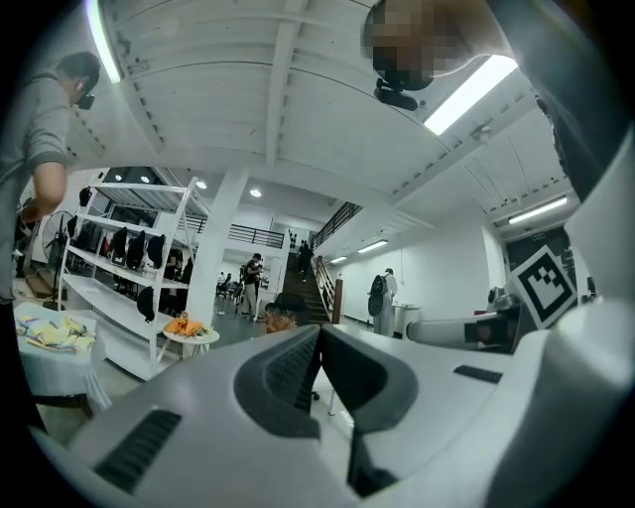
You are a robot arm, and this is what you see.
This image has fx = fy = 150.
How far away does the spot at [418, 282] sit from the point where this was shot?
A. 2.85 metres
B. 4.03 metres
A
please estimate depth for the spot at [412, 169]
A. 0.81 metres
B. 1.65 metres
B
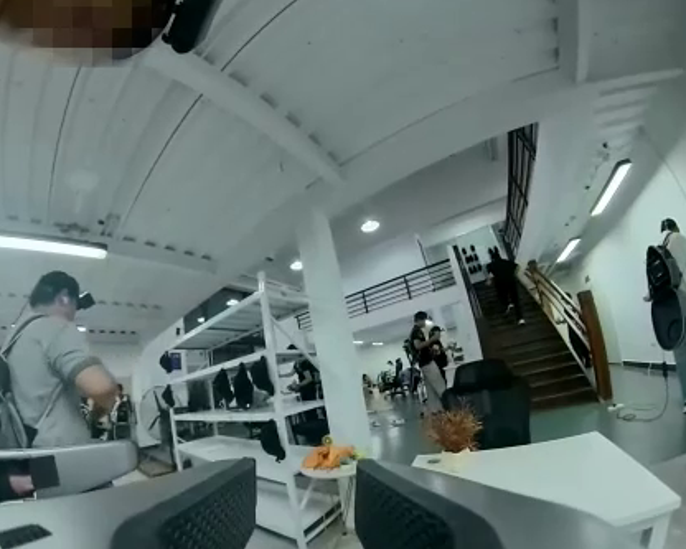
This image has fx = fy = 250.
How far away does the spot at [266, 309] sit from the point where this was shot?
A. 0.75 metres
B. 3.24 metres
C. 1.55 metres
C
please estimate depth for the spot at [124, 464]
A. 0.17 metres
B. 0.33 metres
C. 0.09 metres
C
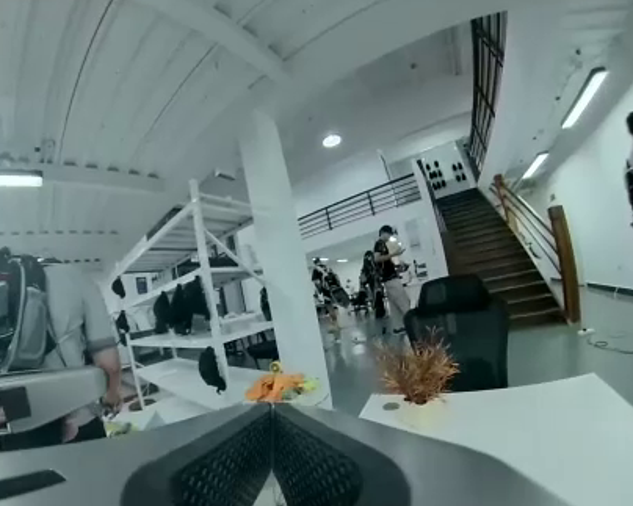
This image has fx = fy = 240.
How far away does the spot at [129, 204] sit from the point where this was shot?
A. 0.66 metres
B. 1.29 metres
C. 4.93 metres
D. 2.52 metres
D
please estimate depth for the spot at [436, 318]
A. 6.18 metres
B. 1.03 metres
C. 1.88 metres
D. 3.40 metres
B
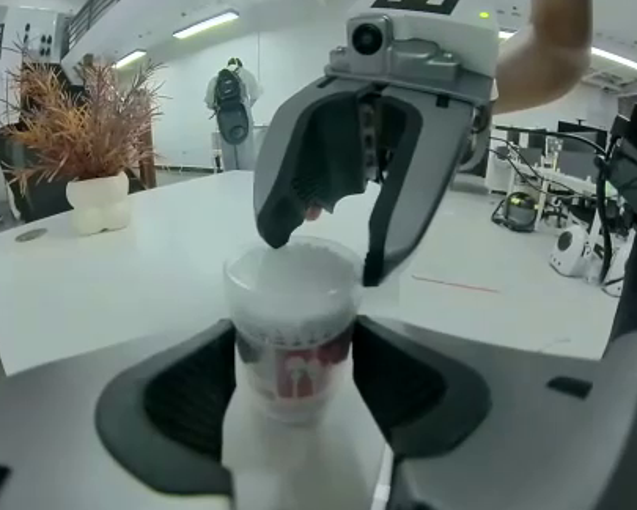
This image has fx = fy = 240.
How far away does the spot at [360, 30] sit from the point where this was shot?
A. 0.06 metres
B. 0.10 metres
B
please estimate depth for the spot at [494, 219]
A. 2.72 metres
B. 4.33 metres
A
